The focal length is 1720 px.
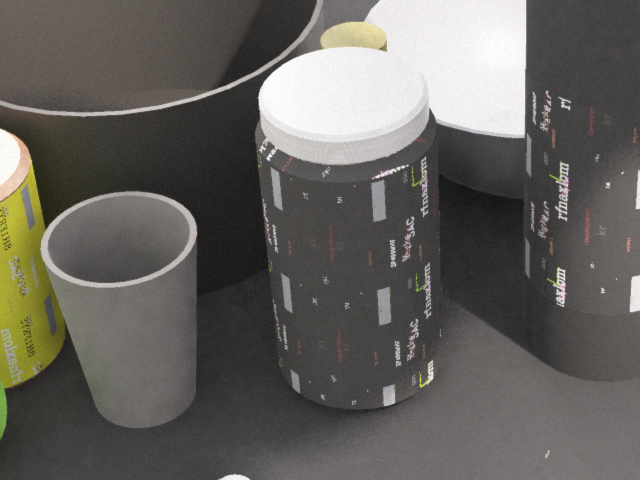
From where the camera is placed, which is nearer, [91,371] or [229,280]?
[91,371]

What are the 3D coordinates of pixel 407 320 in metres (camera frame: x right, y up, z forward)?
(0.038, -0.035, 0.753)

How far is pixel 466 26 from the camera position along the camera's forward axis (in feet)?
3.19

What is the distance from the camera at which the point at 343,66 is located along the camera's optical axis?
2.398ft

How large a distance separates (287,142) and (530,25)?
111 mm

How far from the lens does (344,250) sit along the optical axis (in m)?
0.72

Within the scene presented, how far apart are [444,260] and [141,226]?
6.65 inches

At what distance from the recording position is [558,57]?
696 mm

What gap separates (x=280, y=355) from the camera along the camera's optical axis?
0.79 meters

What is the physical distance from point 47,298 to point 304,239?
146 mm

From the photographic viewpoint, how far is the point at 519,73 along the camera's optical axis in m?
0.97

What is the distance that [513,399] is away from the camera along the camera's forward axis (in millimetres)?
784

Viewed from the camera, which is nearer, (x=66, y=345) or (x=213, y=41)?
(x=66, y=345)

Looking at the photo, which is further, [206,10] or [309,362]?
[206,10]

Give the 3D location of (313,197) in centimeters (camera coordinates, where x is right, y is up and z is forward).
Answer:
(-0.3, 1.7, 70.7)

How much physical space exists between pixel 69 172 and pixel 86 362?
96mm

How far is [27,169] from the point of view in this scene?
2.515 feet
